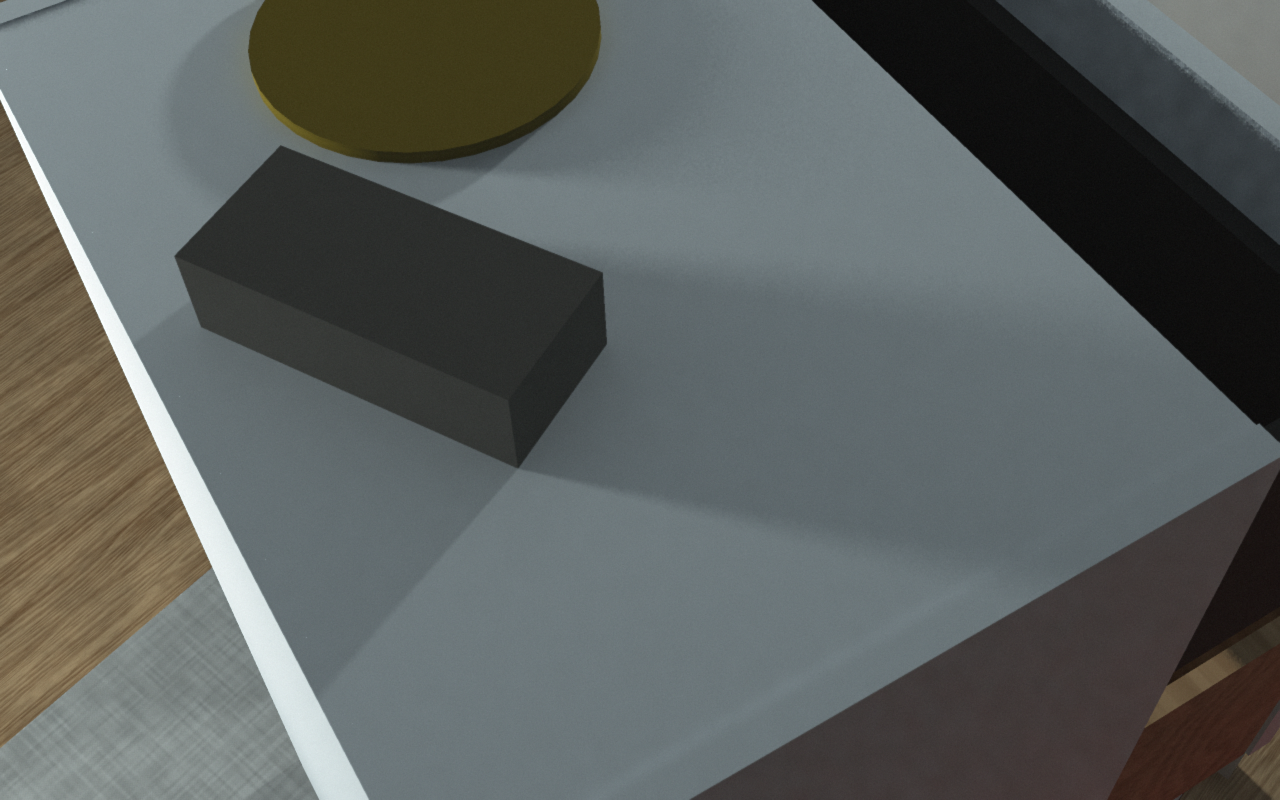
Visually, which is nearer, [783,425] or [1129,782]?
[783,425]

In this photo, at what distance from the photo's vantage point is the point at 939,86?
0.551 meters

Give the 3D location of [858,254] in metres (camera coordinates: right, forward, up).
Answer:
(0.054, 0.395, 0.036)

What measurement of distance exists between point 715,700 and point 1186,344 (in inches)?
9.53

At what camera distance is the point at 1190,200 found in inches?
18.14

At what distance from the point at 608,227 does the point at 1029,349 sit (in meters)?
0.109

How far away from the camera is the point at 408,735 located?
319 mm

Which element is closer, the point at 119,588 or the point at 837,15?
the point at 837,15

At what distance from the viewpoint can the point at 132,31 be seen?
17.84 inches

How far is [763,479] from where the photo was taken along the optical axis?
0.354m

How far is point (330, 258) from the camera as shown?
363mm

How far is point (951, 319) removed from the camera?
381 mm

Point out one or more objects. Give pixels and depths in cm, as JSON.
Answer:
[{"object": "block", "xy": [397, 302], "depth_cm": 35.5}]

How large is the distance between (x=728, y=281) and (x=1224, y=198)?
165mm

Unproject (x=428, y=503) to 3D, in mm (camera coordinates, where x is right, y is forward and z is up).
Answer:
(-47, 352, -23)

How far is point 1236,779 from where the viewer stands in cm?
164.1

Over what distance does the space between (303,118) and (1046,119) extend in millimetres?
235
